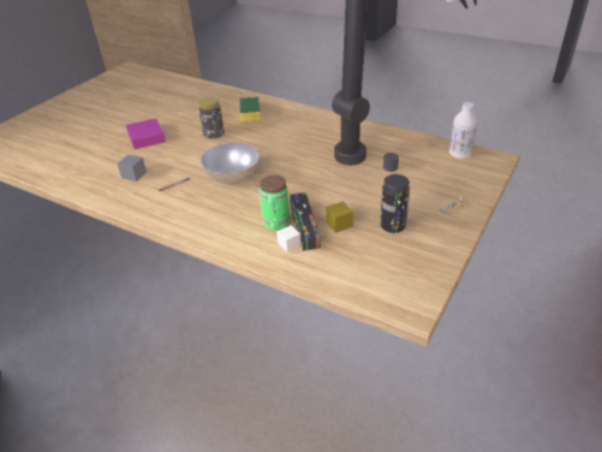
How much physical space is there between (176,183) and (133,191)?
0.111 meters

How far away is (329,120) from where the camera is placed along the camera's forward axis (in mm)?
1733

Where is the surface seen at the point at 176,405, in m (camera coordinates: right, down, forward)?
(-0.423, 0.609, 1.862)

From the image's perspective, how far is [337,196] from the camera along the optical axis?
4.639 feet

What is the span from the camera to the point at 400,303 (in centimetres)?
111.2

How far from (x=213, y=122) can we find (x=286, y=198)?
48.9 cm

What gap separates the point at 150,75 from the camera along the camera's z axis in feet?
6.755

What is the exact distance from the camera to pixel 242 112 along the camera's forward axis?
1726 mm

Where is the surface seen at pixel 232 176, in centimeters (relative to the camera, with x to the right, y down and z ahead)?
(-17.5, -13.0, 141.5)

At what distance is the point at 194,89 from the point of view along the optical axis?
194.9 cm

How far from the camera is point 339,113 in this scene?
145.8 centimetres

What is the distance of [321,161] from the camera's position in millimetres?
1548

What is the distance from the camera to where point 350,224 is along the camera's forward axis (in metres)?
1.303

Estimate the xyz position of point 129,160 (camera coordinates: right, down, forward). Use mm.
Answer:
(-463, -178, 1503)

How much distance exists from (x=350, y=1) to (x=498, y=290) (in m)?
1.397

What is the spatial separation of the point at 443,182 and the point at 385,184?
299 millimetres
